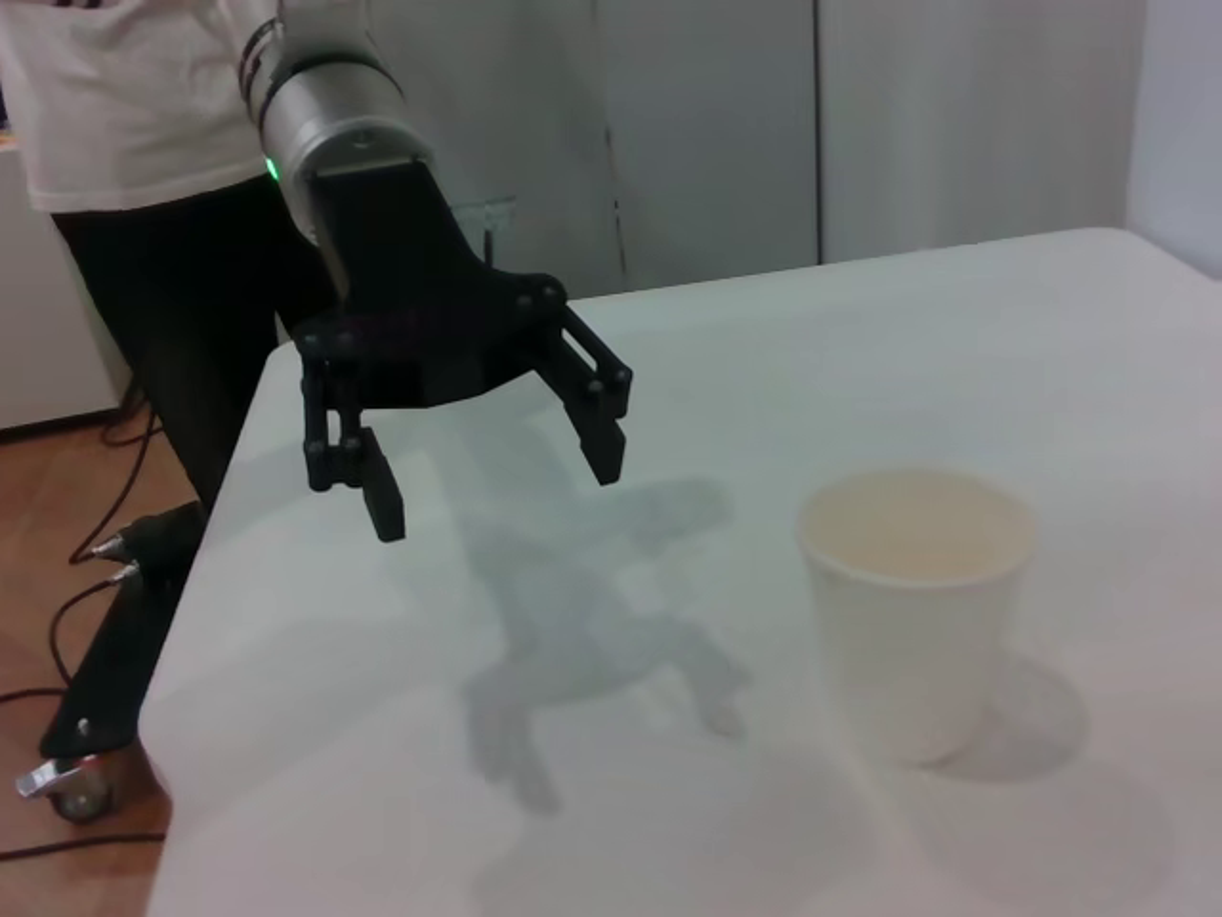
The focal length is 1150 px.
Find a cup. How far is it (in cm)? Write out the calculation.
Location: (919, 554)
Opposite edges: (858, 738), (935, 470)
Apparent size = √((935 - 858)² + (738 - 470)²) = 279 px
Physical size ≈ 9.6 cm
Distance = focal length × physical size / apparent size = 1150 × 9.6 / 279 = 39.6 cm
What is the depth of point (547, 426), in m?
0.64
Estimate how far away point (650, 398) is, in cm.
65.7
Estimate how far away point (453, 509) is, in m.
0.57
